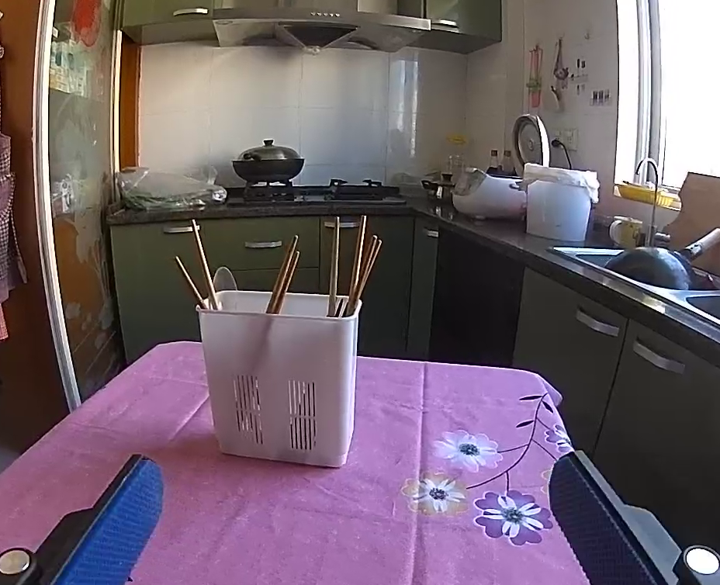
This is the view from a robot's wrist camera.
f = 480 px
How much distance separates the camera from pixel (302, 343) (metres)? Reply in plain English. About 0.40 m.
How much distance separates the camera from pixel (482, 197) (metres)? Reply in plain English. About 1.63 m.
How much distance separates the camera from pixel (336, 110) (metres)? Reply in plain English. About 2.35 m.
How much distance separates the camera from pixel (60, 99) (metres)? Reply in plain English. About 1.25 m.
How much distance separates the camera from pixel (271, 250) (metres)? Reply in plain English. About 1.93 m.
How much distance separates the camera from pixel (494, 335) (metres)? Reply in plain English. About 1.36 m.
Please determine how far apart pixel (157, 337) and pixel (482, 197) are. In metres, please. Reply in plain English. About 1.44 m.
